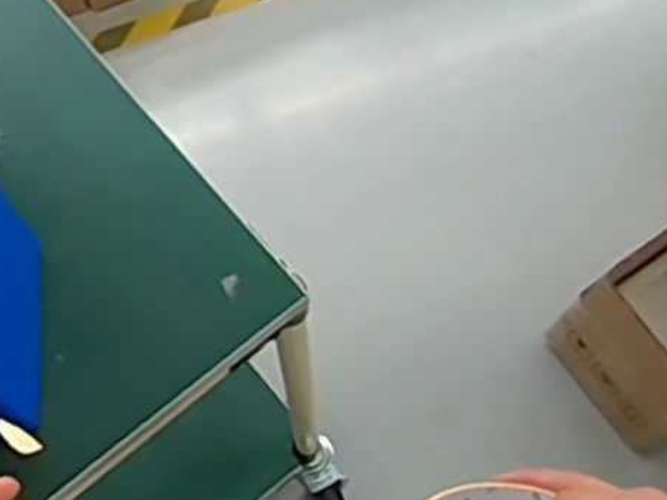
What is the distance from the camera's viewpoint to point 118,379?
675mm

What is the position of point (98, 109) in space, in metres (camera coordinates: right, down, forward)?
(-0.174, -0.104, 0.737)

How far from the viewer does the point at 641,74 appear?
1.615 metres

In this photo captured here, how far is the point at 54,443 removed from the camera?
25.77 inches

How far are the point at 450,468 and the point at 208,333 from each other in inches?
44.80

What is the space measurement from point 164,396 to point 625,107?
1175 mm

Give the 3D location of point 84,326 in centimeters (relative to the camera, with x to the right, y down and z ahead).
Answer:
(-17.3, 5.3, 68.7)

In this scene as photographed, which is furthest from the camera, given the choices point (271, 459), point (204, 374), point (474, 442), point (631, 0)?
point (474, 442)

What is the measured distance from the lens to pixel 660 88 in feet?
5.327

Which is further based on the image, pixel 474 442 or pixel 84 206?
pixel 474 442

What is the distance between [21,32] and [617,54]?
3.623ft

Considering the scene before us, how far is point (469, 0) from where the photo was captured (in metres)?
1.583

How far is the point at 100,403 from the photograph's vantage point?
668 millimetres

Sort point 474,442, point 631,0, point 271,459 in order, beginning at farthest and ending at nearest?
point 474,442 → point 631,0 → point 271,459

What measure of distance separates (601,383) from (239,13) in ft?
2.616

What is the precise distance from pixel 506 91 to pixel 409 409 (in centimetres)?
57.0

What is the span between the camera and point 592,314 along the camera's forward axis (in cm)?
120.9

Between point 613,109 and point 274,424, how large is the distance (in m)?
0.813

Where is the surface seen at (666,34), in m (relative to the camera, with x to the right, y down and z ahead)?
(0.521, -0.337, 1.586)

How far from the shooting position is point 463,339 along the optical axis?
1.739m

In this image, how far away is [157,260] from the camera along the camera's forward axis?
703 millimetres

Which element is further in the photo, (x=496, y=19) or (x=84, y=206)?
(x=496, y=19)

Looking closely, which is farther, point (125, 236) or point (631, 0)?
point (631, 0)
